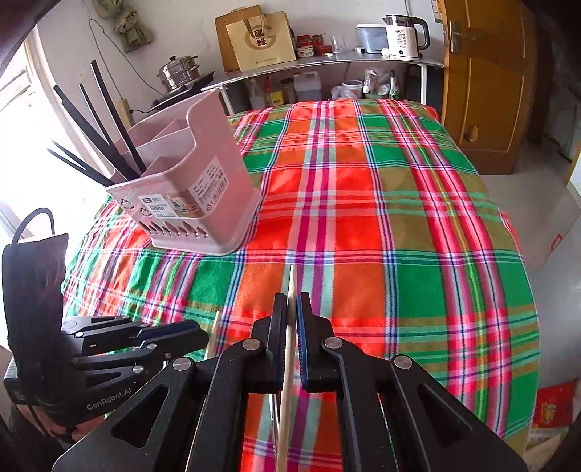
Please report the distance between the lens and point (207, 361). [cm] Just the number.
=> 7.3
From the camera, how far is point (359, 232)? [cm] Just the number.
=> 20.0
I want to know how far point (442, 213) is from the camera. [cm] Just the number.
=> 18.8
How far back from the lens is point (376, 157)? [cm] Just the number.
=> 26.3
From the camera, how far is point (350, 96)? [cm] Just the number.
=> 107.7
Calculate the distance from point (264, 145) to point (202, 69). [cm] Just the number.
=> 140.4
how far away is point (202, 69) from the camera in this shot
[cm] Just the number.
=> 110.1
